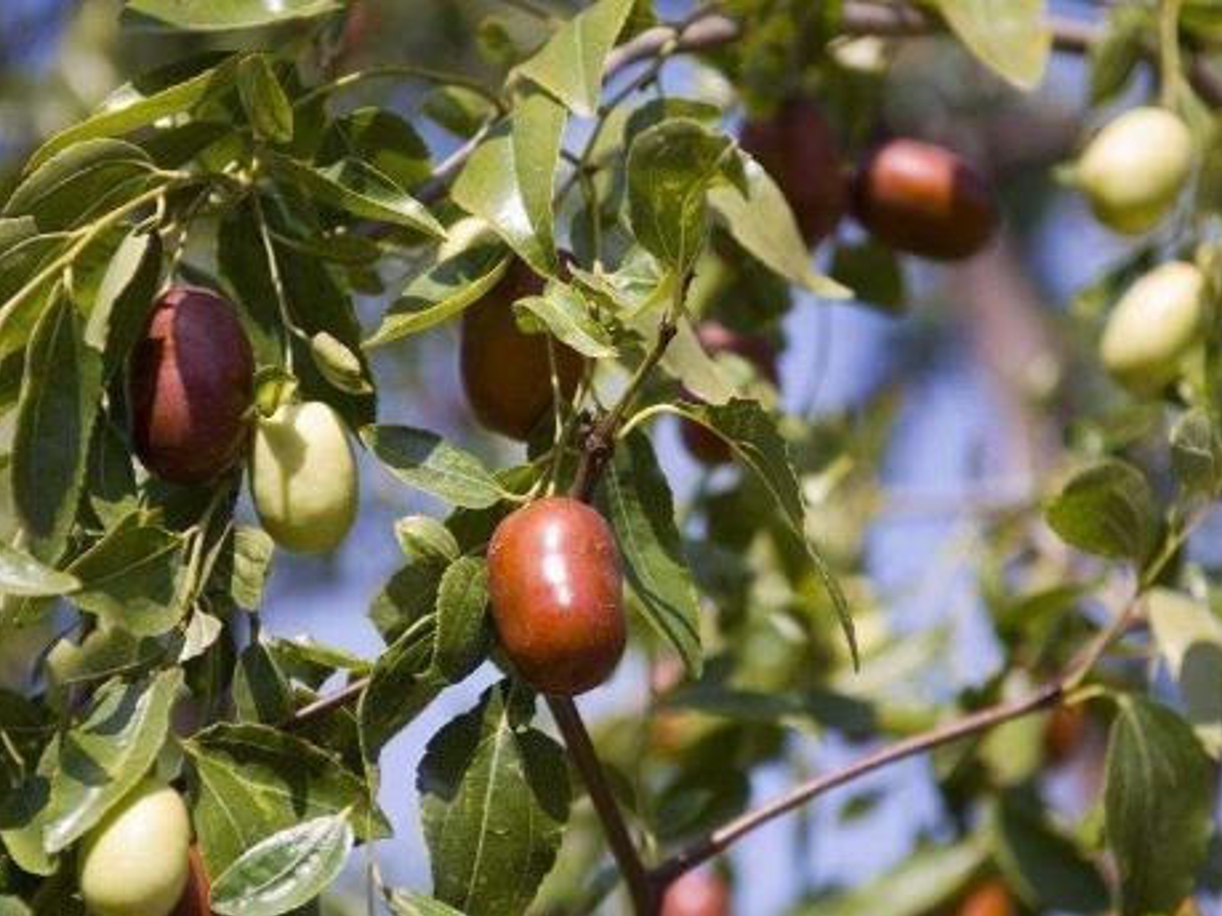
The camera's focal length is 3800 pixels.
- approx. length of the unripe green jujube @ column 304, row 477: 2.4 cm
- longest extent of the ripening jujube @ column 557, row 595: 3.0 cm
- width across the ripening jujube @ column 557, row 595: 2.0 cm
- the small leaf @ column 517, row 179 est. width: 1.6 cm
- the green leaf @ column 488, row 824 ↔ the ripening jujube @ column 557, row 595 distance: 4.7 cm
